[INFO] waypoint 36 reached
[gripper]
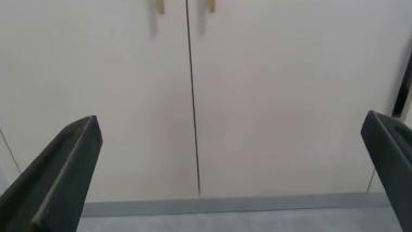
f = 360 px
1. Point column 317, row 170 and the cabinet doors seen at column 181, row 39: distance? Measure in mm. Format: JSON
{"result_mm": 434}
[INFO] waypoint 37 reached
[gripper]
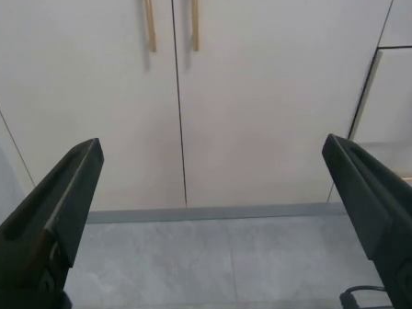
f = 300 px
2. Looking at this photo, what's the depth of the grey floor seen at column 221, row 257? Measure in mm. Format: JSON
{"result_mm": 858}
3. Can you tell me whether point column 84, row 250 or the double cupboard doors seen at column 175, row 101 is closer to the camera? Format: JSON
{"result": "double cupboard doors seen at column 175, row 101"}
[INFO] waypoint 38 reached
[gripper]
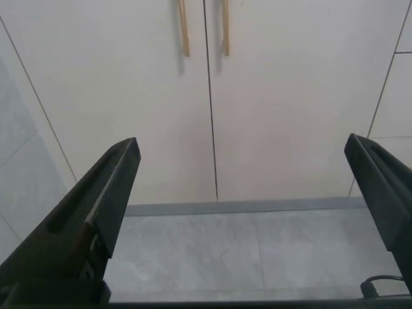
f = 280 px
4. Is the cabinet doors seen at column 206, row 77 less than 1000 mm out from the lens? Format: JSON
{"result": true}
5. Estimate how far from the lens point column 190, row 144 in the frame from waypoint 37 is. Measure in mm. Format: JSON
{"result_mm": 706}
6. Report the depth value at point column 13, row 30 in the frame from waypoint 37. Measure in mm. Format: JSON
{"result_mm": 521}
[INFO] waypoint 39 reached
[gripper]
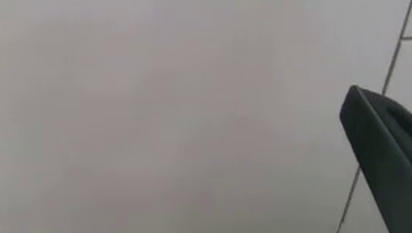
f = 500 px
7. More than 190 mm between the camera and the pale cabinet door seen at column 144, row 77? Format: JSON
{"result": true}
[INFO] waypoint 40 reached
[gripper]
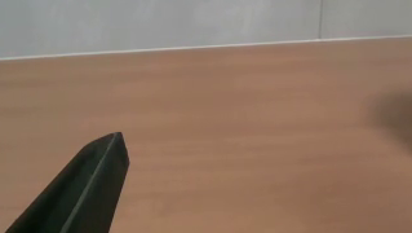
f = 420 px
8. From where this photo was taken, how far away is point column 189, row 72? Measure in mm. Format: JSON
{"result_mm": 794}
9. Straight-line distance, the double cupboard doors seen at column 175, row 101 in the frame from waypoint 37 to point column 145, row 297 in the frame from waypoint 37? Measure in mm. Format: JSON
{"result_mm": 513}
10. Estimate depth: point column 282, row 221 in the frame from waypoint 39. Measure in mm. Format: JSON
{"result_mm": 505}
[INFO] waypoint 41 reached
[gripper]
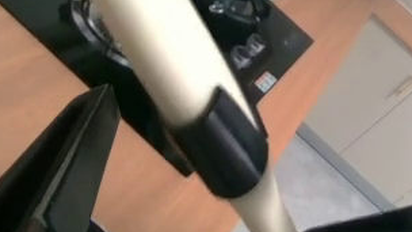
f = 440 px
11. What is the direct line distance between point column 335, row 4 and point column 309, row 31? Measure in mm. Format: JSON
{"result_mm": 316}
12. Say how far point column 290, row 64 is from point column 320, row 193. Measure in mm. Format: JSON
{"result_mm": 1229}
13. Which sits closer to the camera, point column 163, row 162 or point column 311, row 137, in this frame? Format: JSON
{"result": "point column 163, row 162"}
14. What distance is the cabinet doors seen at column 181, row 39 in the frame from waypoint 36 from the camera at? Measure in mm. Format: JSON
{"result_mm": 606}
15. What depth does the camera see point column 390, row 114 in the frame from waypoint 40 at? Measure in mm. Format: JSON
{"result_mm": 617}
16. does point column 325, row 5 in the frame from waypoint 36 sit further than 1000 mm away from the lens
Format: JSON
{"result": false}
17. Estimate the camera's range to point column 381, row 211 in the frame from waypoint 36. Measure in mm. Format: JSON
{"result_mm": 905}
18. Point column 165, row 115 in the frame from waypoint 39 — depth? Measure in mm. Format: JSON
{"result_mm": 383}
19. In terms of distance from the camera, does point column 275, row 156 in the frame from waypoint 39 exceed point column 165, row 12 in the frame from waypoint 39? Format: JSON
{"result": true}
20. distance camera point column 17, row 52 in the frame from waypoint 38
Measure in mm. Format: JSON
{"result_mm": 575}
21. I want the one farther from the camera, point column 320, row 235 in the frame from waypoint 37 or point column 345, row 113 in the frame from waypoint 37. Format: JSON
{"result": "point column 320, row 235 in the frame from waypoint 37"}
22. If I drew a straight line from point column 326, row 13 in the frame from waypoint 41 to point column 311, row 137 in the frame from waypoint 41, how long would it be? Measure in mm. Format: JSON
{"result_mm": 994}
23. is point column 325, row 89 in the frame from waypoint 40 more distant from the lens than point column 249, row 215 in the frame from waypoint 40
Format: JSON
{"result": true}
